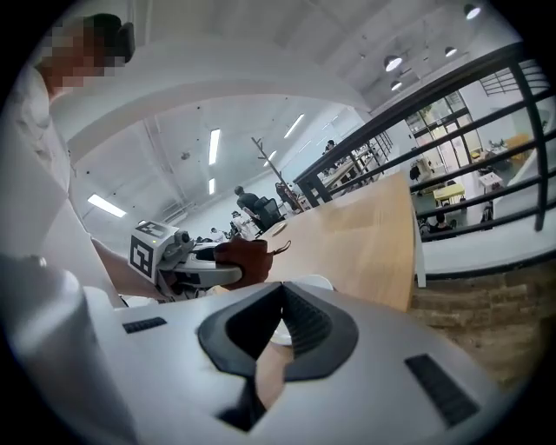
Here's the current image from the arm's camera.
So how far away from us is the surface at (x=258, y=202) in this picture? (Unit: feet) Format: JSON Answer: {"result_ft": 8.5}
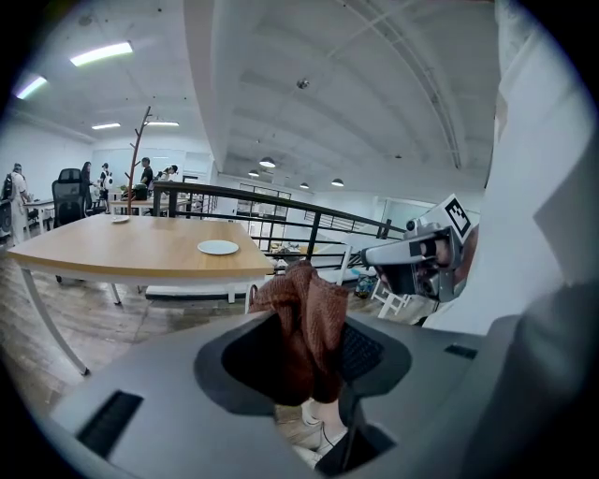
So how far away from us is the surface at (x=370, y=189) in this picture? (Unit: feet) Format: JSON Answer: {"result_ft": 17.9}
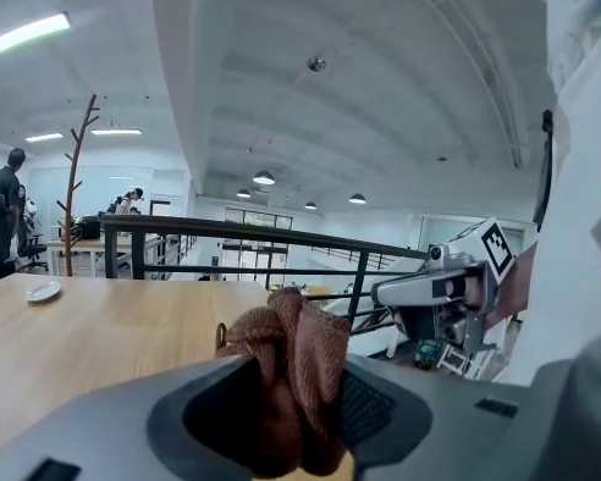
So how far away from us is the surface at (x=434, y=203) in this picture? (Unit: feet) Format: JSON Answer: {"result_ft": 15.9}
